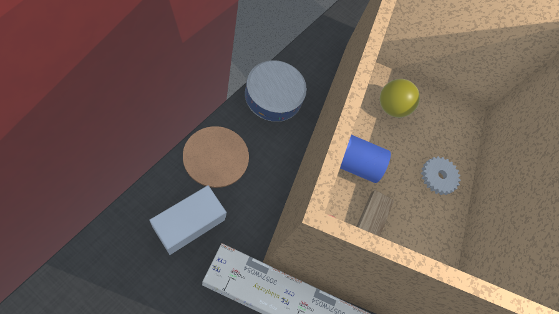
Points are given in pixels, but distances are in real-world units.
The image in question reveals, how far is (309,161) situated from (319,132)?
0.046 meters

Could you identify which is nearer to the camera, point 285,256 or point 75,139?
point 285,256

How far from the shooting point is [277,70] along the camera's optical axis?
22.93 inches

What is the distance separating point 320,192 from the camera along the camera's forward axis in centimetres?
32.2

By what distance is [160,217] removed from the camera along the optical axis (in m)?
0.470

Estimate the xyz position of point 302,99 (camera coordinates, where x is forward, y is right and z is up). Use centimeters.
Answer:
(57.5, 3.3, 8.0)

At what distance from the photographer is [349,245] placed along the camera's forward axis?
1.037 ft

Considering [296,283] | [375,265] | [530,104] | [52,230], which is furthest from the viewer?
[52,230]

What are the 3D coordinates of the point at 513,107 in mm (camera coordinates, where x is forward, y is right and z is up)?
(584, 331, 70)

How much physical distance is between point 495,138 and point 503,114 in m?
0.039

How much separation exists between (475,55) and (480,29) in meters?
0.047

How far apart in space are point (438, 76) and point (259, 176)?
1.066 feet

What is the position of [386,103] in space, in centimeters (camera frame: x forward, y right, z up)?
(59.3, 15.4, 7.7)

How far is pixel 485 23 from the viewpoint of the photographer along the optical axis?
20.93 inches

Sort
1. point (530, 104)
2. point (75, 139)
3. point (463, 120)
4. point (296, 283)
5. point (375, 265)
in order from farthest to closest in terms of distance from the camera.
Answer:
point (75, 139) > point (463, 120) > point (530, 104) > point (296, 283) > point (375, 265)

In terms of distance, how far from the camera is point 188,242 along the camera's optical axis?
50.0cm

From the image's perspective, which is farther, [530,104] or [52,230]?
[52,230]

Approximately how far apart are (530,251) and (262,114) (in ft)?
1.172

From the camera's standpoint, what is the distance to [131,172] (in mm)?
1277

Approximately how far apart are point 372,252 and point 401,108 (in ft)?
1.067

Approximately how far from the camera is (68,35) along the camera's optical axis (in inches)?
26.64

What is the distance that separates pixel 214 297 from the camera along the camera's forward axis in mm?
485

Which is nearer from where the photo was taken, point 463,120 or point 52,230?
point 463,120
